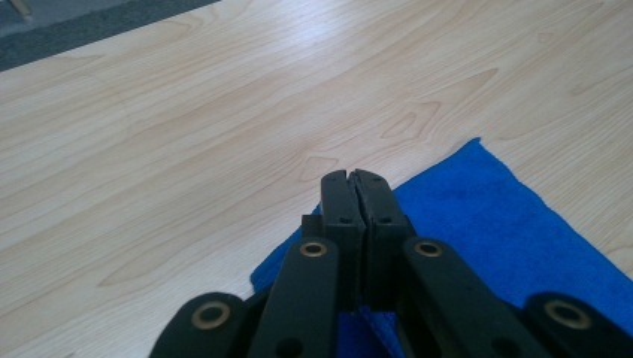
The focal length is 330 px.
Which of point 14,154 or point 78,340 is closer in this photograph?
point 78,340

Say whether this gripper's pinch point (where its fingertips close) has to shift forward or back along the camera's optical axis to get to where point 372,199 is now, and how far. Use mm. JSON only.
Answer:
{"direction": "back", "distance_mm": 21}

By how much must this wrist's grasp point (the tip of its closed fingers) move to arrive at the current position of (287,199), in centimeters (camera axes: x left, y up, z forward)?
(2.8, -0.5, 9.3)

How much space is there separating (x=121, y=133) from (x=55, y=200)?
0.06 metres

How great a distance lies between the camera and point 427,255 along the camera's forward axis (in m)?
0.07

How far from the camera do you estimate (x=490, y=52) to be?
0.28 metres

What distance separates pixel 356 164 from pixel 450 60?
13.8cm

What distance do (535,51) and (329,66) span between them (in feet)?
0.63

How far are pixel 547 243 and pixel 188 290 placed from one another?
217mm

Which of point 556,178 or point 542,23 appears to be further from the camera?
point 542,23

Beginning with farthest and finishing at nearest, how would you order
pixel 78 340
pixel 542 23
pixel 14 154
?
pixel 542 23
pixel 14 154
pixel 78 340

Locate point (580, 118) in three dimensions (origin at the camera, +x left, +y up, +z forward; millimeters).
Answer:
(-211, 49, 258)

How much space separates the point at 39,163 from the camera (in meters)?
0.20

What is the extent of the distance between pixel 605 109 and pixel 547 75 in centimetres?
5.2

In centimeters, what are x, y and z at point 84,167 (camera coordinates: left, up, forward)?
(14.8, 0.7, 20.5)

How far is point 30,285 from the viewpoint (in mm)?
172

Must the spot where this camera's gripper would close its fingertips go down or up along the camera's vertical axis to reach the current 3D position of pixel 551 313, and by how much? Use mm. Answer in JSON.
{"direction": "down", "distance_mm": 16}

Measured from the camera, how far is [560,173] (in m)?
0.23

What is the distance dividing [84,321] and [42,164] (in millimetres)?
105

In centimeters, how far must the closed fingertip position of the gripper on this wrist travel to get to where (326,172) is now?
10.5

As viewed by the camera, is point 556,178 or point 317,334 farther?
point 556,178

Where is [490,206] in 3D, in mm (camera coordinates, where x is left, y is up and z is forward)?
(-113, -18, 211)

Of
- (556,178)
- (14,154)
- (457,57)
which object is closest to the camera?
(14,154)

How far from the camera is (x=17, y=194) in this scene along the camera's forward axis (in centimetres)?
19.3

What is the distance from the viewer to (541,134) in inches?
9.73

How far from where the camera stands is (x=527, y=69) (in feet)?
0.92

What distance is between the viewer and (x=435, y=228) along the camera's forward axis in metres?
0.20
